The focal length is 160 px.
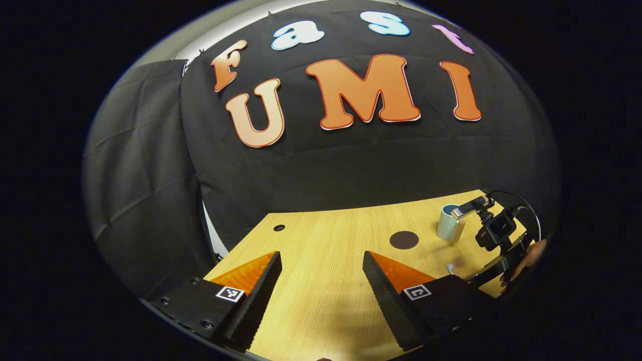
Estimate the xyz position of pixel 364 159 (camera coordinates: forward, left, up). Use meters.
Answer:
(0.563, -0.162, 0.100)

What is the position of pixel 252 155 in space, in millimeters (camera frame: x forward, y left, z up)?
(665, 307, 144)

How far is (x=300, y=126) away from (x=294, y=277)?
0.57 metres

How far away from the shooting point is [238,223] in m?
0.83

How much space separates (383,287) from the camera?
7.6 centimetres

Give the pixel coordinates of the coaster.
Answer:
[403, 239]

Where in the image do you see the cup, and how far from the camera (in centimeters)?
(450,223), 30.7 centimeters

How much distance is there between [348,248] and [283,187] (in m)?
0.41

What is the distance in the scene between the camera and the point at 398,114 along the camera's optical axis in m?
0.46

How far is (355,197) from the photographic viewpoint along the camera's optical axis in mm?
632

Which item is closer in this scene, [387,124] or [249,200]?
[387,124]

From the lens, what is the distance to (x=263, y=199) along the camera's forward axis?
0.75 meters

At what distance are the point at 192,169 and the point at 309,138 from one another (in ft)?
2.19

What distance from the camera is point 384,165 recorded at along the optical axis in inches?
21.71

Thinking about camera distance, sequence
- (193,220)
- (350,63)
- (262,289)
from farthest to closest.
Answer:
(193,220) → (350,63) → (262,289)

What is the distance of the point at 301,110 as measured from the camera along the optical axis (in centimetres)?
53.9

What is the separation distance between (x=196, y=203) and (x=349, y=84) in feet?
3.14

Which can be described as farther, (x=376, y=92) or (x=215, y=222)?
(x=215, y=222)

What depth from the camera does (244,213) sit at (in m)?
0.81
